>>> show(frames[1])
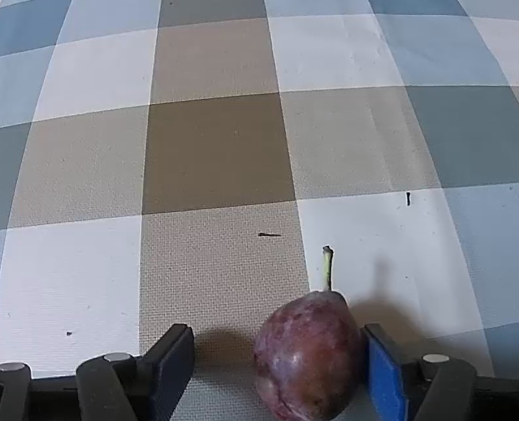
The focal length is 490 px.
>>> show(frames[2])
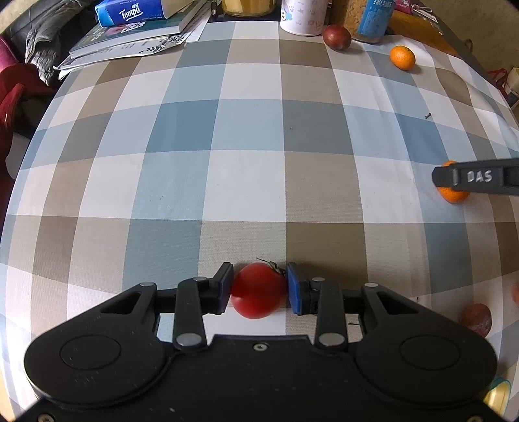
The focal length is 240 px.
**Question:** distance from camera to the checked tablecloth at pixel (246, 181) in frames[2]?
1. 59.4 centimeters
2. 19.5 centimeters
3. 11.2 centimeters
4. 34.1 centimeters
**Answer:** 2. 19.5 centimeters

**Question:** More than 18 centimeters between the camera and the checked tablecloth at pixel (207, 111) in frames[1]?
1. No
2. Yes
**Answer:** 2. Yes

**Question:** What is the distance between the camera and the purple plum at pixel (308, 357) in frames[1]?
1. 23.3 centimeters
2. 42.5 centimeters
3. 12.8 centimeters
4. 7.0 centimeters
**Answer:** 3. 12.8 centimeters

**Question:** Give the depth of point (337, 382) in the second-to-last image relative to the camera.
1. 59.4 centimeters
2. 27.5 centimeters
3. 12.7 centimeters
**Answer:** 3. 12.7 centimeters

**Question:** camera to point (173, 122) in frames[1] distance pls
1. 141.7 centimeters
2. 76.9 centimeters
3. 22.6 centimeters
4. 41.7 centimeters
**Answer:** 3. 22.6 centimeters

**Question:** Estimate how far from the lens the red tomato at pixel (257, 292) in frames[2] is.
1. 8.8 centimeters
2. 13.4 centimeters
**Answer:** 2. 13.4 centimeters

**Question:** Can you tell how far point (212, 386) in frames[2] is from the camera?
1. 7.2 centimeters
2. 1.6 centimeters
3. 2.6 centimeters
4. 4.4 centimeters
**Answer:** 4. 4.4 centimeters

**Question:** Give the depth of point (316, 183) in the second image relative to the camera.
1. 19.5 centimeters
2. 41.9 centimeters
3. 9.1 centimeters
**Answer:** 1. 19.5 centimeters

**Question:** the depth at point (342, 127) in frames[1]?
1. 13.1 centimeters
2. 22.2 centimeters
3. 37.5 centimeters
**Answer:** 2. 22.2 centimeters

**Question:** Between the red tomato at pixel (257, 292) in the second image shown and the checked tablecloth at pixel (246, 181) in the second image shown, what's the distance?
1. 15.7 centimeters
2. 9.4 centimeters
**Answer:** 2. 9.4 centimeters

